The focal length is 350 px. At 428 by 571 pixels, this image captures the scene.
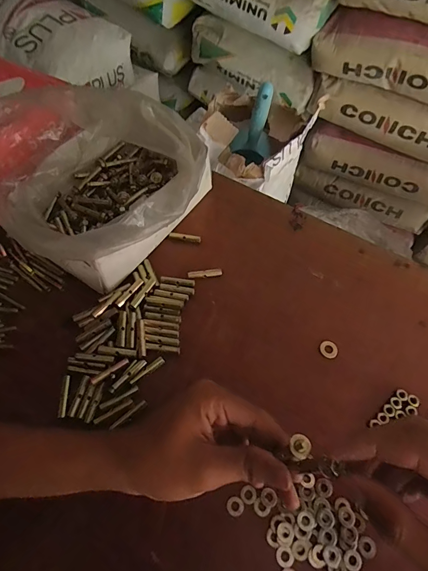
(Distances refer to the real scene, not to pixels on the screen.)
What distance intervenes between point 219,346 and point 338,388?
116mm

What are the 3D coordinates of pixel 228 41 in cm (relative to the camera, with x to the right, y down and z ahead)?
(3.6, -60.6, 85.2)

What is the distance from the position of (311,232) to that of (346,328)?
0.398 feet

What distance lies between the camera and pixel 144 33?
954 millimetres

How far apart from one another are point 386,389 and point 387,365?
2.5 centimetres

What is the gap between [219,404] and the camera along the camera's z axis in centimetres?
25.0

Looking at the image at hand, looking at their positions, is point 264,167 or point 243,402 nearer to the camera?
point 243,402

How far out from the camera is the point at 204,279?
1.240 feet

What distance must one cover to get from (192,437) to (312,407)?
130 mm

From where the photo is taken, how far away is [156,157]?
18.16 inches

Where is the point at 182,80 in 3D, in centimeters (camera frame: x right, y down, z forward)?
(-9.7, -62.4, 104.8)

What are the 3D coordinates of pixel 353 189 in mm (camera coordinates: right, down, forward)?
(404, -279, 1022)

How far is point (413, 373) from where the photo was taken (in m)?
0.349

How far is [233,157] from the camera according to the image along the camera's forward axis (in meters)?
0.589

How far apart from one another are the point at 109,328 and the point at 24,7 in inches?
35.30

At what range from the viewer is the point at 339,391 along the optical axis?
33.0cm

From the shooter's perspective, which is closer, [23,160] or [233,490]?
[233,490]

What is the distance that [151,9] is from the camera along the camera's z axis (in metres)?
0.906

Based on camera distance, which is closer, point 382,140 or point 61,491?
point 61,491

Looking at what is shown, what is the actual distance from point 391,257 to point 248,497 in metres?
0.295

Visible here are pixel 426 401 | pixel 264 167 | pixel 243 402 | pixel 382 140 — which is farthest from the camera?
pixel 382 140

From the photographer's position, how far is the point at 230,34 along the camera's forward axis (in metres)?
0.842

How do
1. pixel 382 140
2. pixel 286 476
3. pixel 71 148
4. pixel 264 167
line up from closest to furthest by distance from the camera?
pixel 286 476 < pixel 71 148 < pixel 264 167 < pixel 382 140
